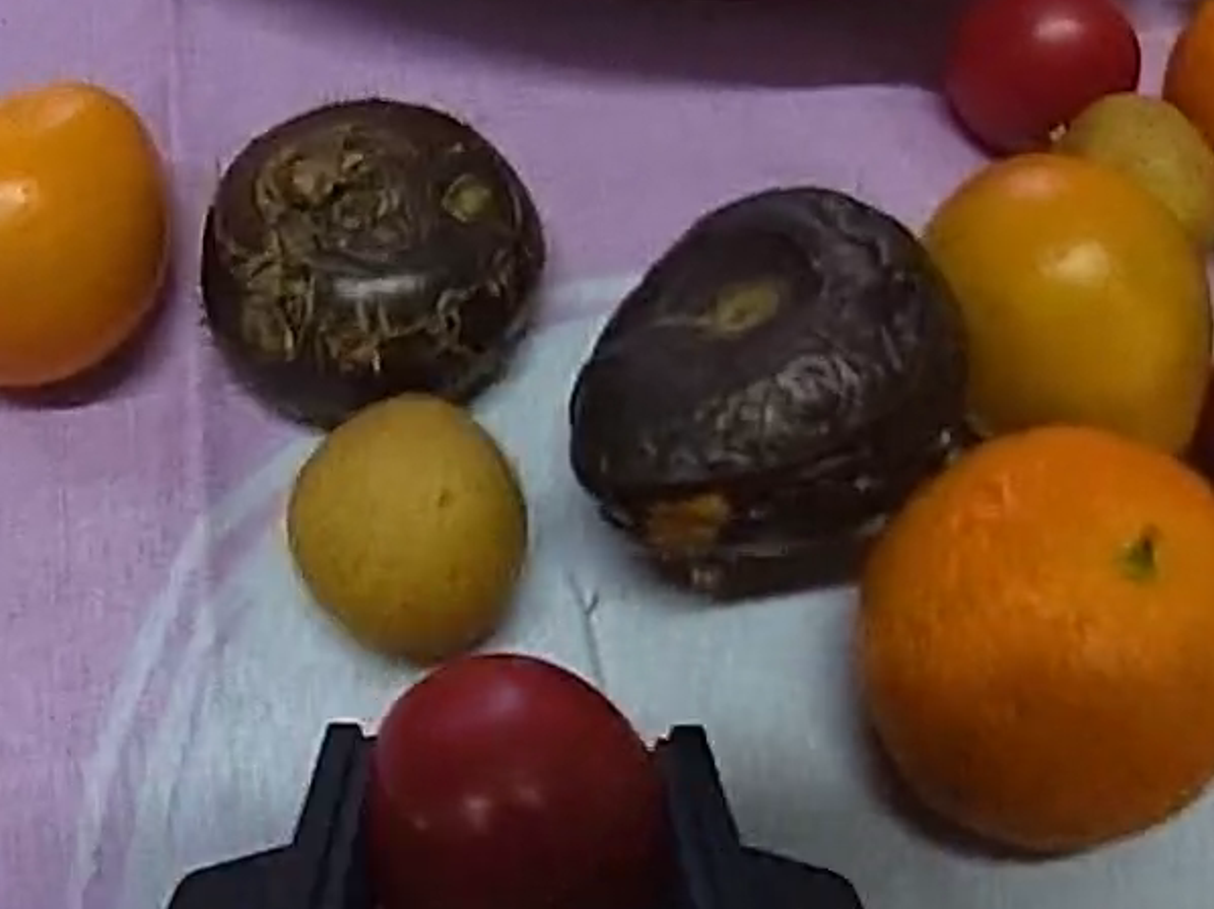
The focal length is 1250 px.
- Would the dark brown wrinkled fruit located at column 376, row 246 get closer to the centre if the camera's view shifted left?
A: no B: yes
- B
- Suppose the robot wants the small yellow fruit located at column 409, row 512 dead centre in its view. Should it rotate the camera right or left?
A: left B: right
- A
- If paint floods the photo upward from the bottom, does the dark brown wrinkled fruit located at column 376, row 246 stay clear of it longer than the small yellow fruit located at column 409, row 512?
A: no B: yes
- B
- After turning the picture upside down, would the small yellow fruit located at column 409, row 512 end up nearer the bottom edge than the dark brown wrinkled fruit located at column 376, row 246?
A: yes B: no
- B
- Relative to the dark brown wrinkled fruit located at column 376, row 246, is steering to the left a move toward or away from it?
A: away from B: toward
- B
